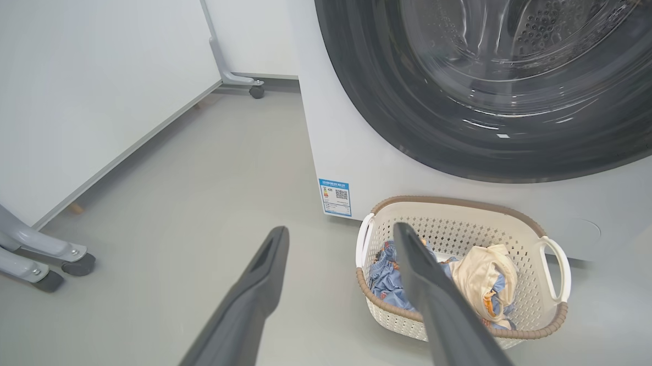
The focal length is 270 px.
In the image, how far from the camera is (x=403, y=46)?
1.174 feet

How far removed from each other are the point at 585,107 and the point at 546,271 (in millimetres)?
233

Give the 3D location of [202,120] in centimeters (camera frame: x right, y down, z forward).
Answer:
(-47.6, -24.1, 108.0)

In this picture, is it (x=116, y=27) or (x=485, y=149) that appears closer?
(x=485, y=149)

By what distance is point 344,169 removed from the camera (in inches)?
20.48

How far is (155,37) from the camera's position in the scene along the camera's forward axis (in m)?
0.85

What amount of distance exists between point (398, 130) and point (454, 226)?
23.1cm

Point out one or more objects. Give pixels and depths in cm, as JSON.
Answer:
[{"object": "basket", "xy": [456, 220], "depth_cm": 48.8}, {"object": "clothes", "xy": [384, 276], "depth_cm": 45.6}, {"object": "door", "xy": [379, 117], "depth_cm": 39.8}]

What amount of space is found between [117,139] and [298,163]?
1.717ft

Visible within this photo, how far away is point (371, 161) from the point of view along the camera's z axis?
48.6cm

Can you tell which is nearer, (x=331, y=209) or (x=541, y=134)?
(x=541, y=134)

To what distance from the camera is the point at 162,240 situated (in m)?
0.66

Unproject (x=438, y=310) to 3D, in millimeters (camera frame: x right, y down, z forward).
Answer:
(31, 35, 70)

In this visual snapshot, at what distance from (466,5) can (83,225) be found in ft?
3.19

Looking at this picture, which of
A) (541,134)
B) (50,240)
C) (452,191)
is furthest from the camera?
(50,240)

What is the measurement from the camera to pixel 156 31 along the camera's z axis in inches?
33.62

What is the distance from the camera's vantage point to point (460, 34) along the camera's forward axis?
1.164 ft

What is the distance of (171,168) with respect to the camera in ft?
2.84
